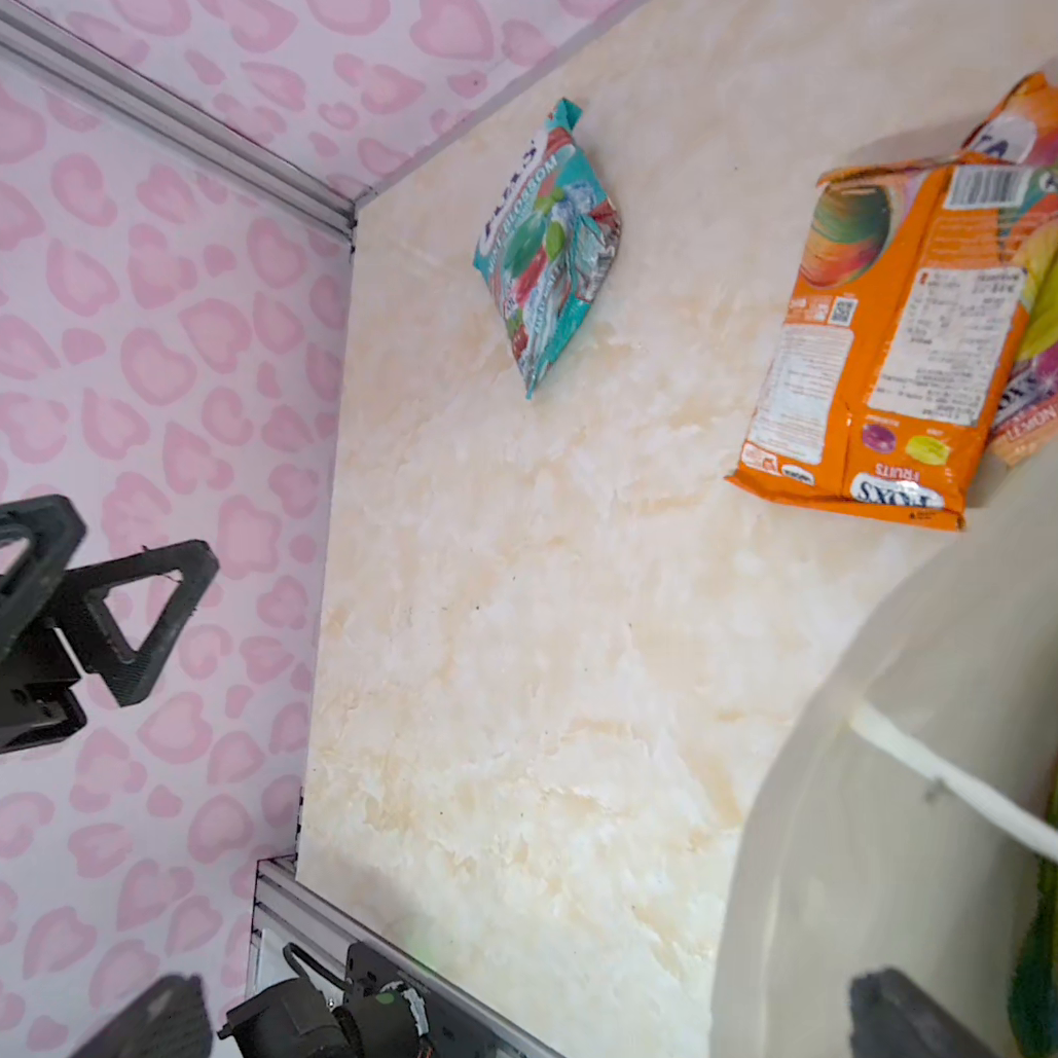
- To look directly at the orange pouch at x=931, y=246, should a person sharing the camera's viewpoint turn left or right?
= right
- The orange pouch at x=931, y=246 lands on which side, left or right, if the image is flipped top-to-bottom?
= right
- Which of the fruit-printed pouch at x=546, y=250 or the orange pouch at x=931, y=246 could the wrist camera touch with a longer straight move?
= the fruit-printed pouch
